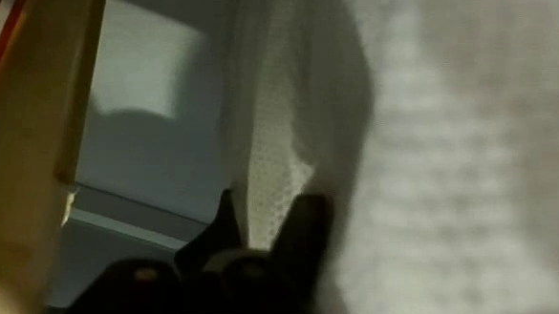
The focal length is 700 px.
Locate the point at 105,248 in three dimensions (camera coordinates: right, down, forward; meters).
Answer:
(-0.141, 0.075, 0.559)

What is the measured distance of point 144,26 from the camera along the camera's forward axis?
1.680 ft

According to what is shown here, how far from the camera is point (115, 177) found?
0.563 metres

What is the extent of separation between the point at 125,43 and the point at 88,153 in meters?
0.097

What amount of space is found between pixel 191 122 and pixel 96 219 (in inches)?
4.34

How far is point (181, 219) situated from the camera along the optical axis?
22.94 inches

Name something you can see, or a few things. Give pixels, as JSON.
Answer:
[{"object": "white shirt", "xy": [482, 133]}]

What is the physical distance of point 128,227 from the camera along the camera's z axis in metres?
0.565

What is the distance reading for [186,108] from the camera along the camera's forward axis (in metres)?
0.547

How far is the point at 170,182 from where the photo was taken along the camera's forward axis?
0.572 meters

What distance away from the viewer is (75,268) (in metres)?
0.554

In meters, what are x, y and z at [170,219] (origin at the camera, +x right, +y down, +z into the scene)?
(-0.091, 0.052, 0.580)

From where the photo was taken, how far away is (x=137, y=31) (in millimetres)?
513

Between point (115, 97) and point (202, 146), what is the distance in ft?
0.264
